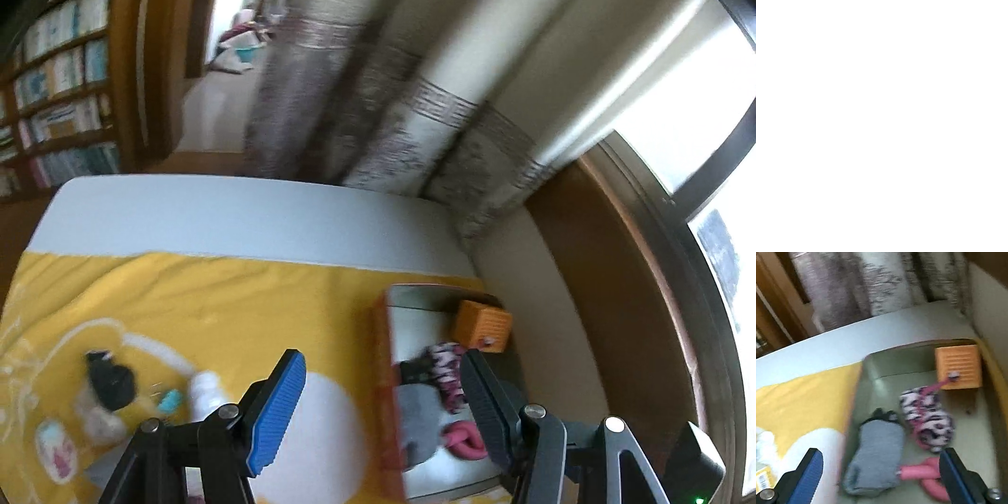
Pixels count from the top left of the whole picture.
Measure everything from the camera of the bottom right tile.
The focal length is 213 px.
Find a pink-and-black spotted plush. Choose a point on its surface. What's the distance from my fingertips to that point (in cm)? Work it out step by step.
Where the fingertips would meet: pixel (882, 454), depth ≈ 12.9 cm
Pink-and-black spotted plush: pixel (928, 418), depth ≈ 24.5 cm
Forward = object depth - fingertip depth = 24.5 - 12.9 = 11.6 cm
Right of the fingertips ≈ 5.5 cm
Down from the fingertips ≈ -1.0 cm
Total distance = √(forward² + right² + down²) = √(11.6² + 5.5² + (-1.0)²) = 12.9 cm
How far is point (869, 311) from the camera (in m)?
0.52
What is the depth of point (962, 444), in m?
0.24
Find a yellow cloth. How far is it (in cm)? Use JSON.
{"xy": [781, 409], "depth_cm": 39.4}
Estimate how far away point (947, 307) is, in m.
0.44
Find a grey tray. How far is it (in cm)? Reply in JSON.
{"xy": [999, 437], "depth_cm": 22.8}
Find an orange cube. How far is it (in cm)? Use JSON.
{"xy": [958, 367], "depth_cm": 24.2}
